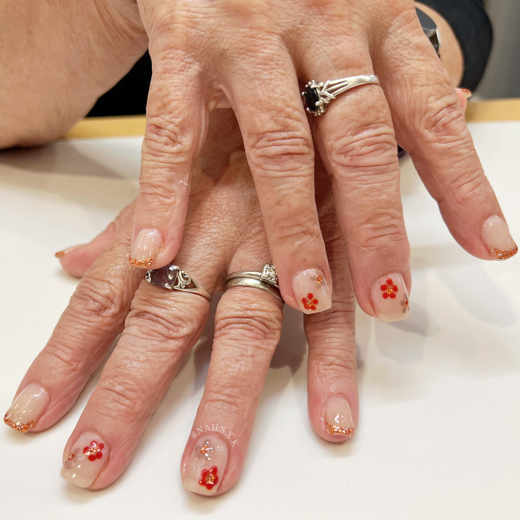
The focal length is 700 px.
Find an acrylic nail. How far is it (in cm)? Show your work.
Position in the image: (206, 465)
Edges: (197, 492), (216, 436)
Size in pixels = √((216 − 197)² + (492 − 436)²) = 59 px
Physical size ≈ 1.5 cm
Depth = focal length × physical size ÷ size in pixels = 700 × 1.5 ÷ 59 = 17.8 cm
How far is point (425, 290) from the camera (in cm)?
23.5
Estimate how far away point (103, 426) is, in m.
0.184
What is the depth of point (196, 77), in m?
0.197
